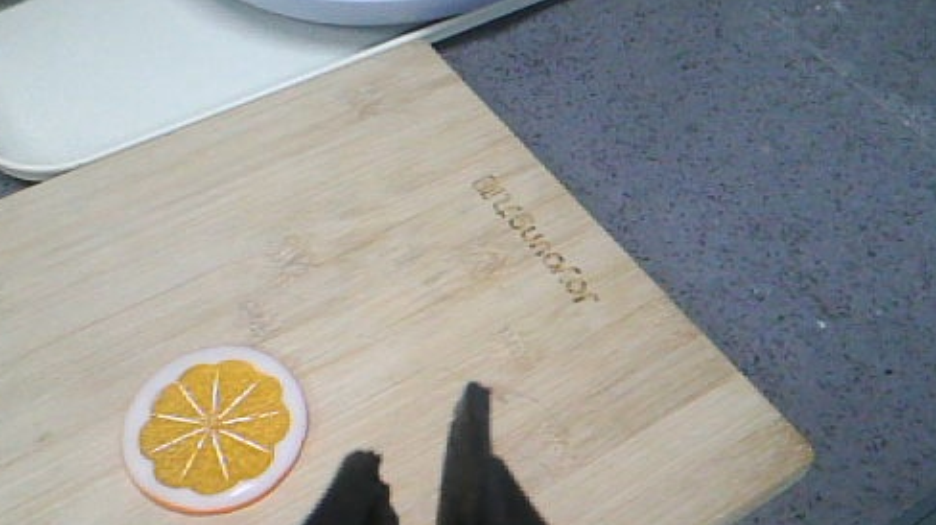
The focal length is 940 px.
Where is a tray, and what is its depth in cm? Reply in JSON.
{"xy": [114, 50], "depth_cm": 43.1}
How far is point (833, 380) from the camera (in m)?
0.326
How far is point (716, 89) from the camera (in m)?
0.415
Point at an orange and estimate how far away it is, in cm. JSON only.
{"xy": [215, 426], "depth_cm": 29.9}
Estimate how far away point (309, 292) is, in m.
0.336
